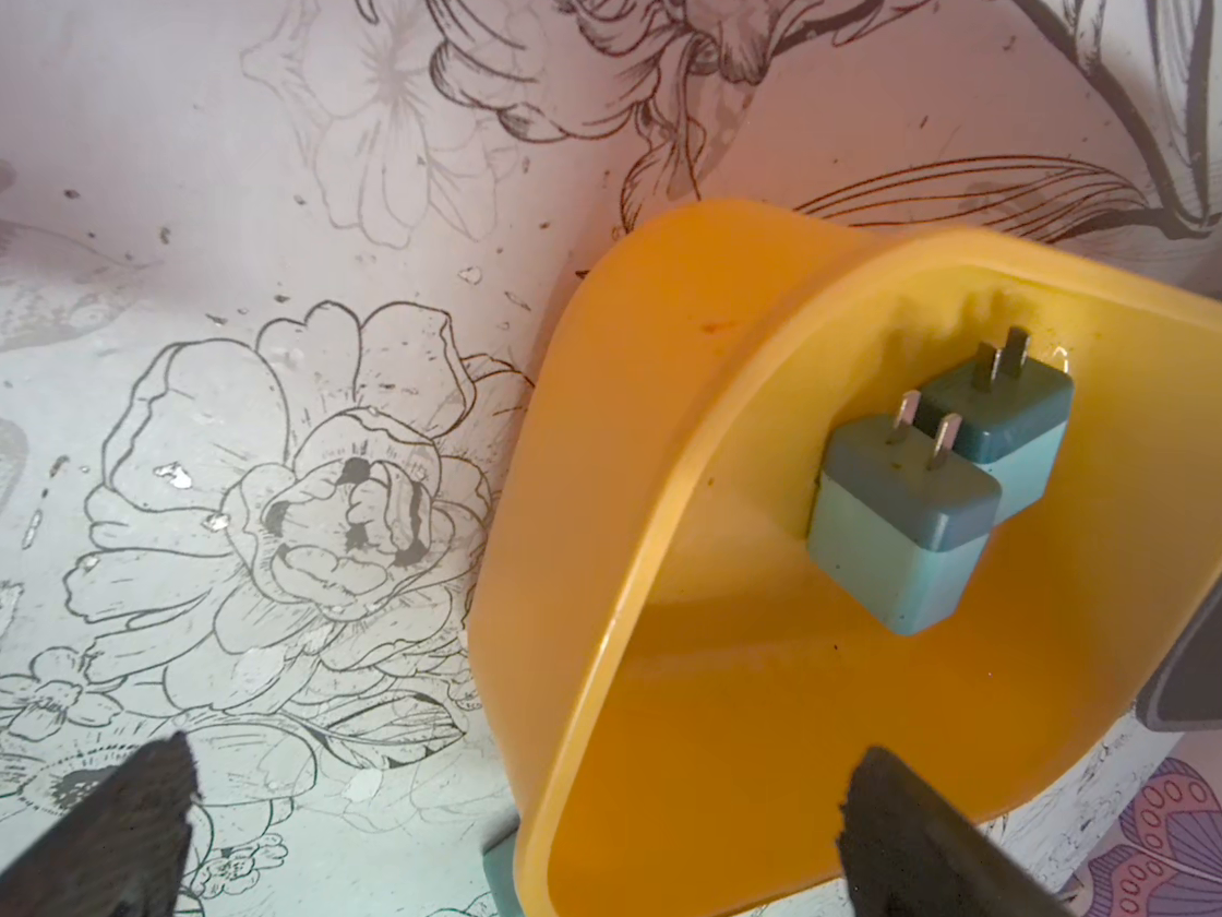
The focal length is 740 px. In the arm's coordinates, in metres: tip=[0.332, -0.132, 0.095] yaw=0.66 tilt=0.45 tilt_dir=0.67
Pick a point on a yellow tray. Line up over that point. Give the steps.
Yellow tray: at (698, 752)
Spot straight below the gripper: (358, 454)
Error right in the image ≈ 0.081 m
Error up in the image ≈ -0.100 m
Image right, in the arm's axes = (cos(yaw), sin(yaw)) = (cos(0.66), sin(0.66)) = (0.790, 0.613)
Image up, in the arm's axes = (-sin(yaw), cos(yaw)) = (-0.613, 0.790)
Move = error right × image right + error up × image up = 0.081 × (0.790, 0.613) + (-0.100) × (-0.613, 0.790) = (0.125, -0.029) m
Goal = tip + move = (0.332, -0.132) + (0.125, -0.029) = (0.457, -0.161) m
Distance to move = √(0.125² + (-0.029)²) = 0.128 m
Lined up before moving (within 0.02 m)? 0.128 ≥ 0.02, so no
